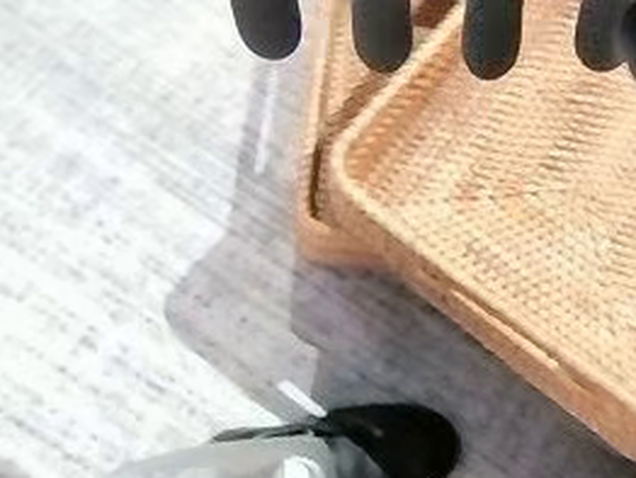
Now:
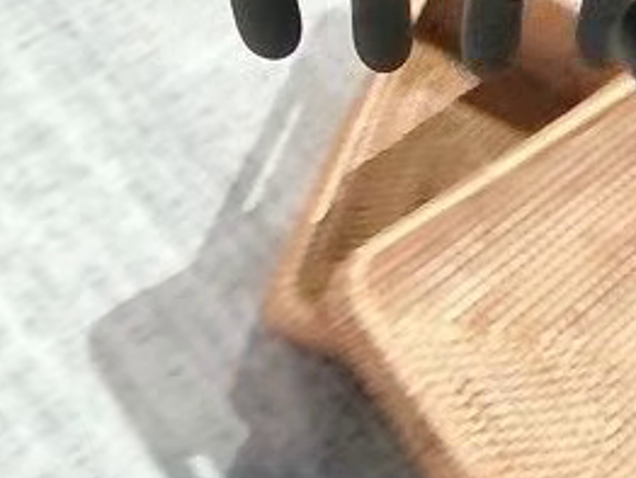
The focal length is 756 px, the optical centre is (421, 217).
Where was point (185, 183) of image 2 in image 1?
[200, 165]
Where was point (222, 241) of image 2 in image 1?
[246, 204]
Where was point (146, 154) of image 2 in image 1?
[160, 151]
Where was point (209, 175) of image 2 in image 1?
[217, 154]
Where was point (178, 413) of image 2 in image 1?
[255, 353]
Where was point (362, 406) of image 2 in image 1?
[408, 303]
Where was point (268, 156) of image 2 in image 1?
[261, 121]
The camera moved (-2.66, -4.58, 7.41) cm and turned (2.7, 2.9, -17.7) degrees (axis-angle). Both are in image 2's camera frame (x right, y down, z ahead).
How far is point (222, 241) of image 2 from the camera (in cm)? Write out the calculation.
In image 1: (246, 204)
Lens distortion: small
Without the rotation = (246, 204) rotated by (-2.7, -2.9, 17.7) degrees = (213, 180)
Disparity in y = 180 - 241 = -61 px
Pixels from centre = 180 - 217 = -37 px
Depth = (focal length * move down - pixels from centre * move ahead) / disparity = (756 * (-4.58) - (-37) * 7.41) / (-61) = (-3462.48 - (-274.17)) / (-61) = -3188.31 / (-61) = 52.3 cm
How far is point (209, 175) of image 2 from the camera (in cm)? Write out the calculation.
In image 1: (217, 154)
Lens distortion: small
Without the rotation = (217, 154) rotated by (-2.7, -2.9, 17.7) degrees = (201, 123)
Disparity in y = 123 - 175 = -52 px
Pixels from centre = 123 - 217 = -94 px
Depth = (focal length * move down - pixels from centre * move ahead) / disparity = (756 * (-4.58) - (-94) * 7.41) / (-52) = (-3462.48 - (-696.54)) / (-52) = -2765.94 / (-52) = 53.2 cm
